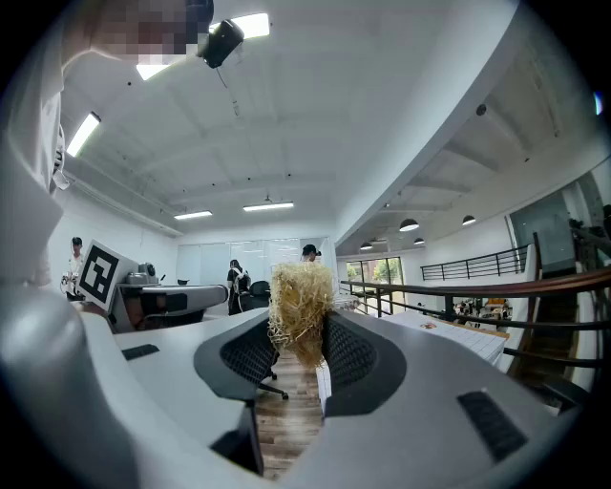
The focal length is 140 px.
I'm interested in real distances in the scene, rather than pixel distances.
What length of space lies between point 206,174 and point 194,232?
2396 mm

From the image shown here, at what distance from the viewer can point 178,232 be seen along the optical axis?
161.53 inches

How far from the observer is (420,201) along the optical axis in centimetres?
448.3

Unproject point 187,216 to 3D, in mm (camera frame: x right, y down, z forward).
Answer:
(-3062, -632, 3212)

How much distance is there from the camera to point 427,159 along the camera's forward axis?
3.308 feet

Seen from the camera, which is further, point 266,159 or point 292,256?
point 292,256

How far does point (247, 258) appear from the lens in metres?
4.22

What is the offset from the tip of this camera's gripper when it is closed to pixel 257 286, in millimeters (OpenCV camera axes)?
(-502, 457, 1417)

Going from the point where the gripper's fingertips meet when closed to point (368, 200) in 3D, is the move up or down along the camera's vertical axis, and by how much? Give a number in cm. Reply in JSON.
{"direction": "up", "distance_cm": 66.7}

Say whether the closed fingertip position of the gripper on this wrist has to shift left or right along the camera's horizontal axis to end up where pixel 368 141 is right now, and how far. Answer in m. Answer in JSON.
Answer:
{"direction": "right", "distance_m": 0.954}

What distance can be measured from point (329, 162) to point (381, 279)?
19.225 ft

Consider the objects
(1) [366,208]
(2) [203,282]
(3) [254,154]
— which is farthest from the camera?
(2) [203,282]

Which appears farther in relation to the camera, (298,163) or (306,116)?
(298,163)

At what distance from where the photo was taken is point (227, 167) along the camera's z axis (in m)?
2.97

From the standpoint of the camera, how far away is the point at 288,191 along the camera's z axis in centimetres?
389.2

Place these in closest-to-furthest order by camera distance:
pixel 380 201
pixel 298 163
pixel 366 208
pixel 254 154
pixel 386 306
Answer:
pixel 380 201, pixel 366 208, pixel 254 154, pixel 298 163, pixel 386 306

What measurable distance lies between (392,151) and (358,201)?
3.786ft

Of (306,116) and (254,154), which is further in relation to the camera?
(254,154)

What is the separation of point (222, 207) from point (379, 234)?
20.782 ft

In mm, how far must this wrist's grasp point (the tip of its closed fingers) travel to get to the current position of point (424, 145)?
1536

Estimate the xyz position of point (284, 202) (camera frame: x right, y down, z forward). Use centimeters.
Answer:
(-40.9, -83.8, 317.9)

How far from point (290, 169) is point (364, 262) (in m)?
5.36

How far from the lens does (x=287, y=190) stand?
12.589 ft

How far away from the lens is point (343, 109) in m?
1.85

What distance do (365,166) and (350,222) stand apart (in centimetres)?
117.0

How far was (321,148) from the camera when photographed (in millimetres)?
2700

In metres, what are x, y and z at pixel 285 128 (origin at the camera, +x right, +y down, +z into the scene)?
(-0.308, -2.006, 2.208)
